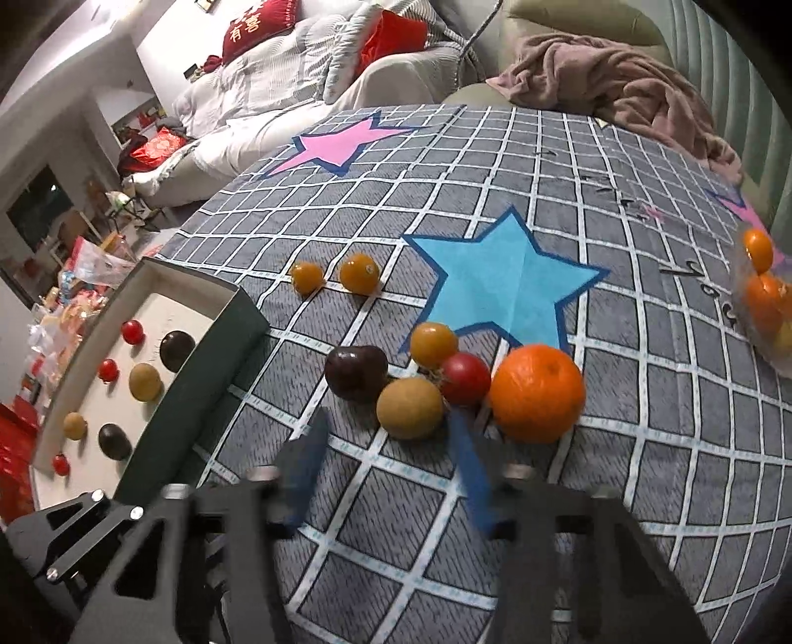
If a scanner moves across this frame right to left, which of the brownish-yellow round fruit @ (411, 403) or the big orange @ (537, 390) gets scanned earlier?
The big orange
Suppose the brownish-yellow round fruit @ (411, 403) is dragged straight away from the big orange @ (537, 390). Which way does it move in the camera's view, left or right?
Left
